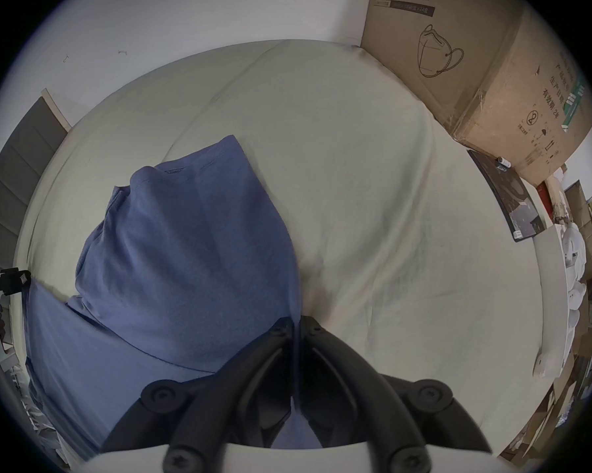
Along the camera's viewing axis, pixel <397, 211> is 14.1 cm out.
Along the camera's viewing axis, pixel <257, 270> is 12.0 cm out.
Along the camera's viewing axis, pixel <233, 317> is 10.7 cm out.
